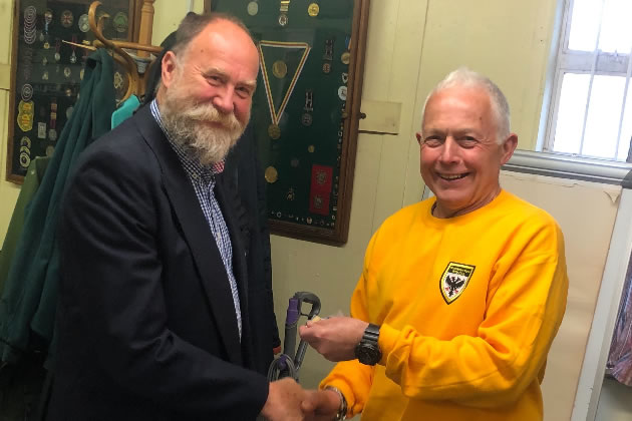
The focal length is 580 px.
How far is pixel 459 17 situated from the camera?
2031mm

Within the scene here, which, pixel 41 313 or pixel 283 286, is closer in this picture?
pixel 41 313

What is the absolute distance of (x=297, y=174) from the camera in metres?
2.31

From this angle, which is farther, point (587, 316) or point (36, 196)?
point (36, 196)

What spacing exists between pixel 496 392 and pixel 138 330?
0.70m

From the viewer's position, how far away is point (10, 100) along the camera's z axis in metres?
2.81

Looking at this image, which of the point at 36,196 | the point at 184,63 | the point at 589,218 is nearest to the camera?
the point at 184,63

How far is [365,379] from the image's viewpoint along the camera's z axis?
1.46 m

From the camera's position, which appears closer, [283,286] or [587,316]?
[587,316]

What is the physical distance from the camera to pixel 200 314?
1.25 metres

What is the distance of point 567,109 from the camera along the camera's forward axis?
204 centimetres

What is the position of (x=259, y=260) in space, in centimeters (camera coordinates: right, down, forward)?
(-18, 16, 181)

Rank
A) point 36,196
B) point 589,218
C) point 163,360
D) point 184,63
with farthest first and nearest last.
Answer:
point 36,196 > point 589,218 > point 184,63 > point 163,360

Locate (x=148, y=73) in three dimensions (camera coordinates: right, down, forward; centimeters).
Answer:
(-58, -48, 202)

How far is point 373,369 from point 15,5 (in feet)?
8.05

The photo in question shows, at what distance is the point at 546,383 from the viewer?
1648 millimetres

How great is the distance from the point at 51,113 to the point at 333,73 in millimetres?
1420

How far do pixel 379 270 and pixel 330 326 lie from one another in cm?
21

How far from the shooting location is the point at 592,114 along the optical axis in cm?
203

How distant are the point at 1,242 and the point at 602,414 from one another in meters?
2.88

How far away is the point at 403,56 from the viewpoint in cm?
212

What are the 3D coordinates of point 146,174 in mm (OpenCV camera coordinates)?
(-351, -74, 1201)

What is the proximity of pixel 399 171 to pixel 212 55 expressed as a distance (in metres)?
1.02
